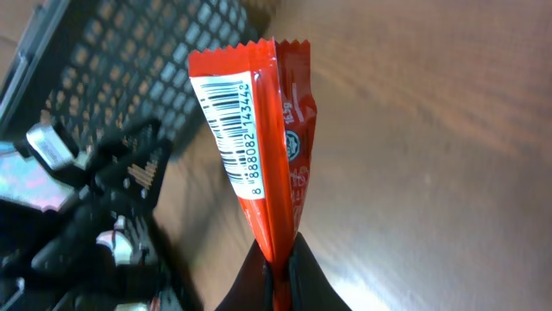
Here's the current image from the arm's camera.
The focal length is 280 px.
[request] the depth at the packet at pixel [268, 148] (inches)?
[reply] About 2.9 inches from the camera.
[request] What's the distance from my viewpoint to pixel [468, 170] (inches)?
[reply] 10.0 inches or so.
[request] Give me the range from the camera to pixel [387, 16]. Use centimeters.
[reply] 35.8 centimeters.
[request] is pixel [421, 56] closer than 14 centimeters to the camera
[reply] No.
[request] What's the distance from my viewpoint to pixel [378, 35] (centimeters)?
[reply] Roughly 35.8 centimeters from the viewpoint.
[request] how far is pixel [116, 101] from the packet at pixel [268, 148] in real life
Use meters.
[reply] About 0.430 meters apart.
